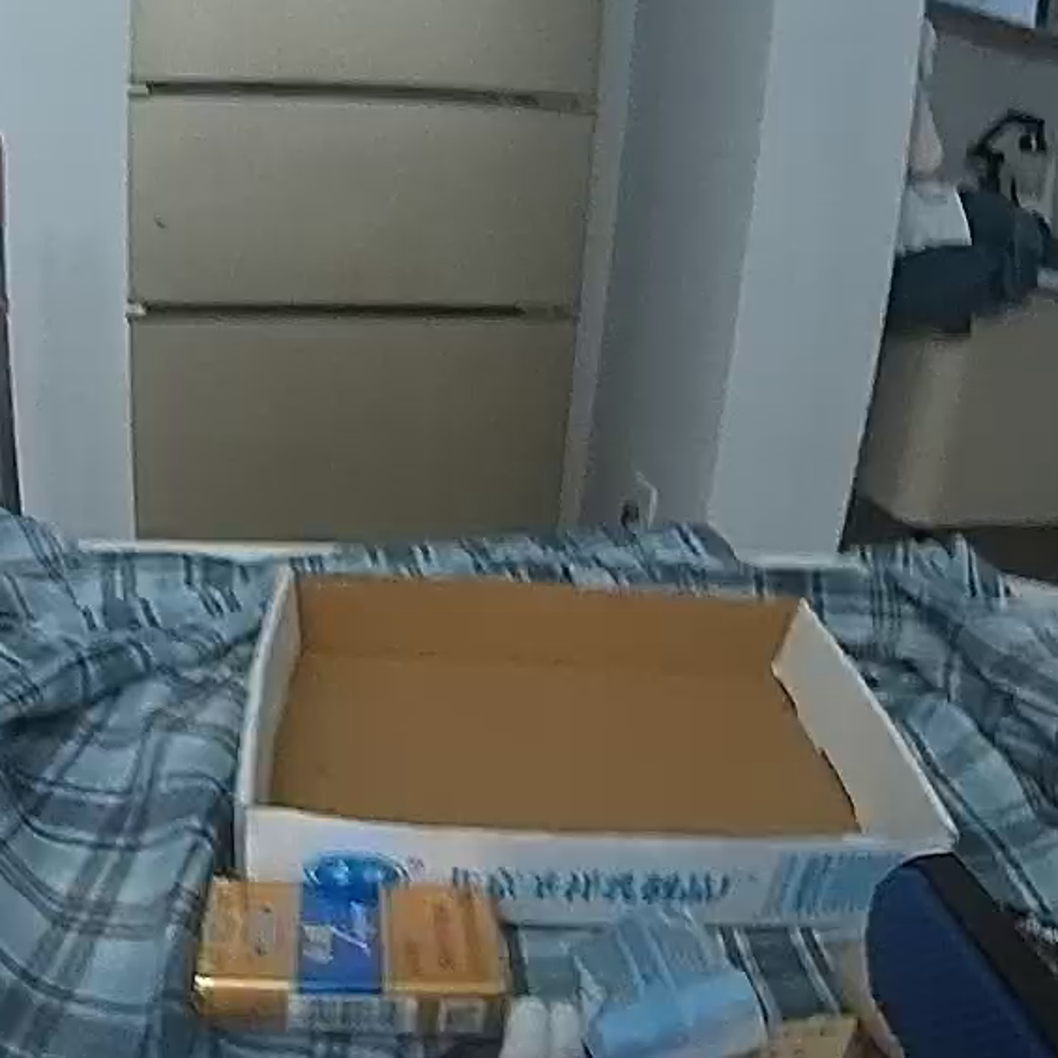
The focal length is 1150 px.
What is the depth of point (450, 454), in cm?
136.3
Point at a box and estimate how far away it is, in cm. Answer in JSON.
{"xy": [356, 950], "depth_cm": 31.3}
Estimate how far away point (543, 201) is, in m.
1.267
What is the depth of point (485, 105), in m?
1.210
